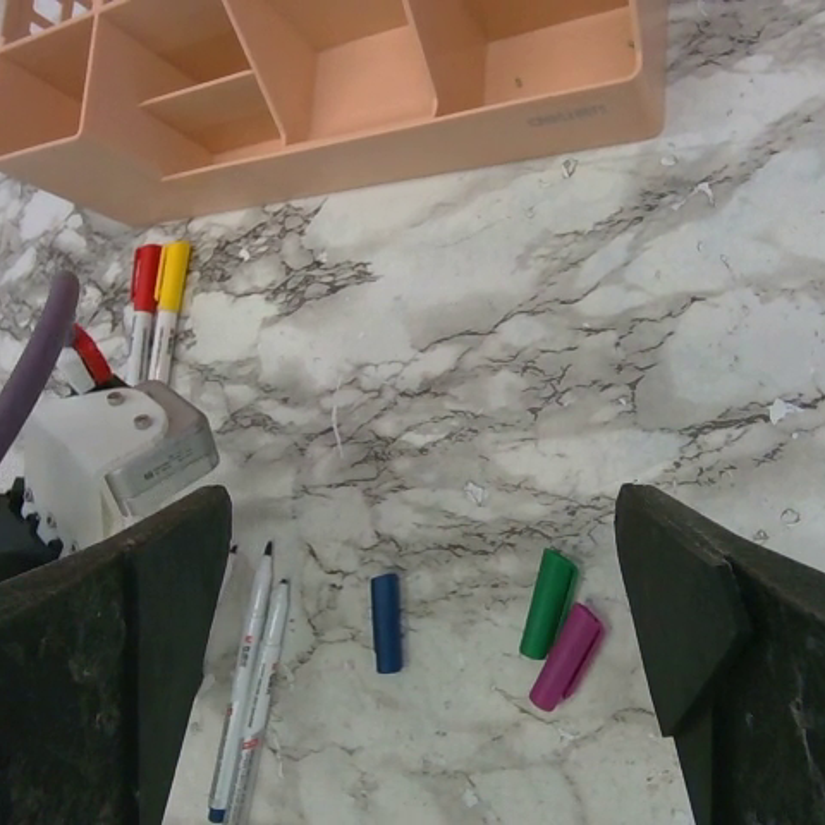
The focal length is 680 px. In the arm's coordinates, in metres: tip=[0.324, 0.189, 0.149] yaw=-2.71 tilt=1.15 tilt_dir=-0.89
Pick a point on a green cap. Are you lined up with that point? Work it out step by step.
Green cap: pixel (556, 588)
Going straight down, the gripper lands at: (596, 522)
Gap right in the picture ≈ -0.014 m
Gap up in the picture ≈ -0.024 m
Picture right, in the arm's axes = (cos(yaw), sin(yaw)) = (cos(-2.71), sin(-2.71)) = (-0.908, -0.418)
Picture up, in the arm's axes = (-sin(yaw), cos(yaw)) = (0.418, -0.908)
Move = gap right × picture right + gap up × picture up = -0.014 × (-0.908, -0.418) + (-0.024) × (0.418, -0.908) = (0.003, 0.028) m
Target = tip + move = (0.324, 0.189) + (0.003, 0.028) = (0.327, 0.217) m
Distance to move = √(0.003² + 0.028²) = 0.028 m
Lined up (within 0.02 m)? 0.028 ≥ 0.02, so no
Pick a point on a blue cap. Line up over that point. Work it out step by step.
Blue cap: pixel (384, 585)
Going straight down, the gripper lands at: (596, 522)
Gap right in the picture ≈ -0.091 m
Gap up in the picture ≈ -0.024 m
Picture right, in the arm's axes = (cos(yaw), sin(yaw)) = (cos(-2.71), sin(-2.71)) = (-0.908, -0.418)
Picture up, in the arm's axes = (-sin(yaw), cos(yaw)) = (0.418, -0.908)
Move = gap right × picture right + gap up × picture up = -0.091 × (-0.908, -0.418) + (-0.024) × (0.418, -0.908) = (0.073, 0.060) m
Target = tip + move = (0.324, 0.189) + (0.073, 0.060) = (0.397, 0.249) m
Distance to move = √(0.073² + 0.060²) = 0.094 m
Lined up before the move (within 0.02 m)? 0.094 ≥ 0.02, so no
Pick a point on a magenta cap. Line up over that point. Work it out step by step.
Magenta cap: pixel (578, 643)
Going straight down, the gripper lands at: (596, 522)
Gap right in the picture ≈ -0.006 m
Gap up in the picture ≈ -0.044 m
Picture right, in the arm's axes = (cos(yaw), sin(yaw)) = (cos(-2.71), sin(-2.71)) = (-0.908, -0.418)
Picture up, in the arm's axes = (-sin(yaw), cos(yaw)) = (0.418, -0.908)
Move = gap right × picture right + gap up × picture up = -0.006 × (-0.908, -0.418) + (-0.044) × (0.418, -0.908) = (-0.013, 0.042) m
Target = tip + move = (0.324, 0.189) + (-0.013, 0.042) = (0.311, 0.231) m
Distance to move = √((-0.013)² + 0.042²) = 0.044 m
Lined up before the move (within 0.02 m)? 0.044 ≥ 0.02, so no
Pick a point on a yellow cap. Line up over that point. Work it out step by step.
Yellow cap: pixel (177, 253)
Going straight down, the gripper lands at: (596, 522)
Gap right in the picture ≈ -0.227 m
Gap up in the picture ≈ 0.157 m
Picture right, in the arm's axes = (cos(yaw), sin(yaw)) = (cos(-2.71), sin(-2.71)) = (-0.908, -0.418)
Picture up, in the arm's axes = (-sin(yaw), cos(yaw)) = (0.418, -0.908)
Move = gap right × picture right + gap up × picture up = -0.227 × (-0.908, -0.418) + 0.157 × (0.418, -0.908) = (0.272, -0.048) m
Target = tip + move = (0.324, 0.189) + (0.272, -0.048) = (0.596, 0.141) m
Distance to move = √(0.272² + (-0.048)²) = 0.276 m
Lined up before the move (within 0.02 m)? 0.276 ≥ 0.02, so no
